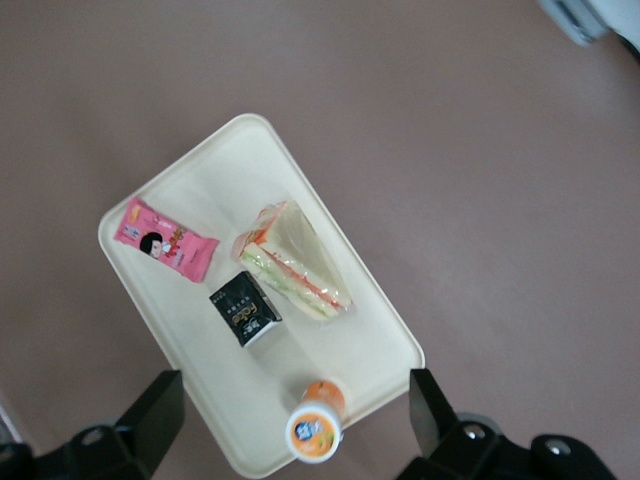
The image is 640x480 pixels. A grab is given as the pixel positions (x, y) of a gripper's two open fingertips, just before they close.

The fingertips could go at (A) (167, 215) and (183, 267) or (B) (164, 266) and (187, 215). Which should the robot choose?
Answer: B

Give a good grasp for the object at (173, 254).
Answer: [[159, 264], [184, 214]]

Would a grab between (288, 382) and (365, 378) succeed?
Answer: No

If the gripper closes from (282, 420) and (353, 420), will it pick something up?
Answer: Yes

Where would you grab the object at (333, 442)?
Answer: [[284, 407], [351, 433]]

